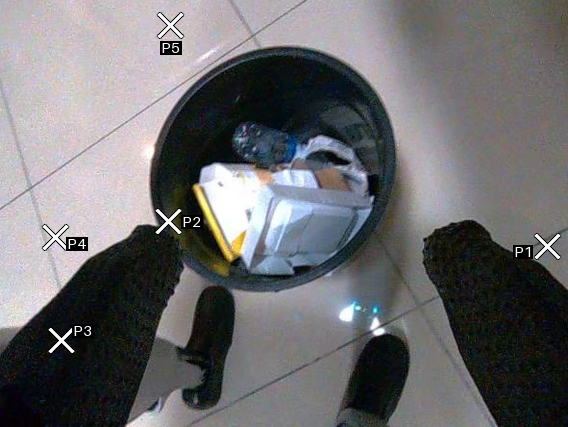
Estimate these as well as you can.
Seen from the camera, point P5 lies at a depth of 778 millimeters.
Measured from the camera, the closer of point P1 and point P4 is point P1.
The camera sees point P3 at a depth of 61 millimeters.
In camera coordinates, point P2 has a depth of 409 millimeters.
